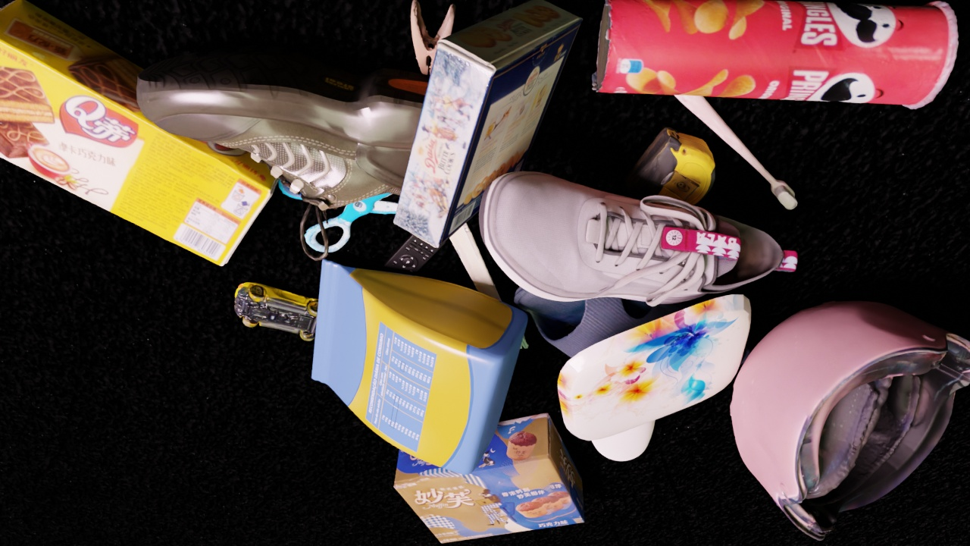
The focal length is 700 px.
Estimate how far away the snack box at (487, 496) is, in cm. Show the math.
Opposite edges: (397, 492), (572, 460)
True size parallel to the image plane ≈ 22.8 cm
Apparent size = √((572 − 397)² + (492 − 460)²) = 178 px
Depth = focal length × true size ÷ apparent size = 700 × 22.8 ÷ 178 = 89.7 cm
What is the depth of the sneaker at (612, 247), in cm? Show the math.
Opposite edges: (478, 211), (778, 267)
True size parallel to the image plane ≈ 23.9 cm
Apparent size = √((778 − 478)² + (267 − 211)²) = 305 px
Depth = focal length × true size ÷ apparent size = 700 × 23.9 ÷ 305 = 54.9 cm
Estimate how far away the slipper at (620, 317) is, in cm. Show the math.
Opposite edges: (516, 290), (704, 299)
True size parallel to the image plane ≈ 18.5 cm
Apparent size = √((704 − 516)² + (299 − 290)²) = 188 px
Depth = focal length × true size ÷ apparent size = 700 × 18.5 ÷ 188 = 68.9 cm
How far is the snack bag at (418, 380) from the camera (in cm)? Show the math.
Opposite edges: (313, 334), (508, 391)
True size parallel to the image plane ≈ 20.1 cm
Apparent size = √((508 − 313)² + (391 − 334)²) = 203 px
Depth = focal length × true size ÷ apparent size = 700 × 20.1 ÷ 203 = 69.3 cm
